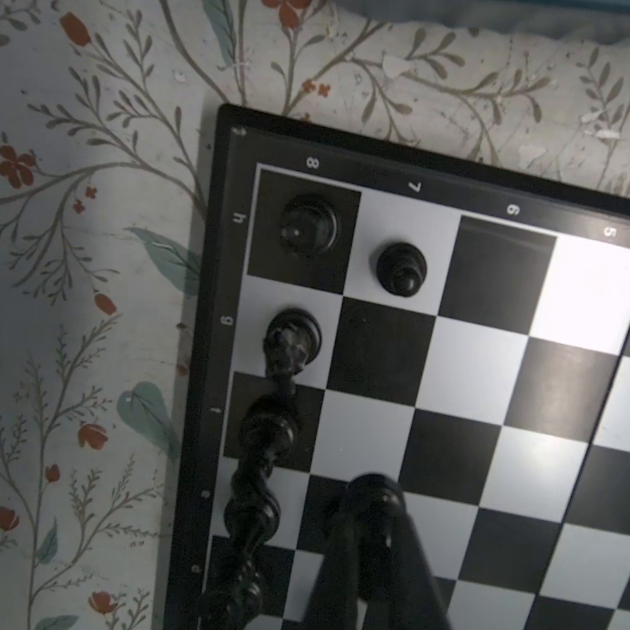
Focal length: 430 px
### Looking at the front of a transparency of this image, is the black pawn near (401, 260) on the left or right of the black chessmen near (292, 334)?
right

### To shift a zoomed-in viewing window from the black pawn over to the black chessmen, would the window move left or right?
left

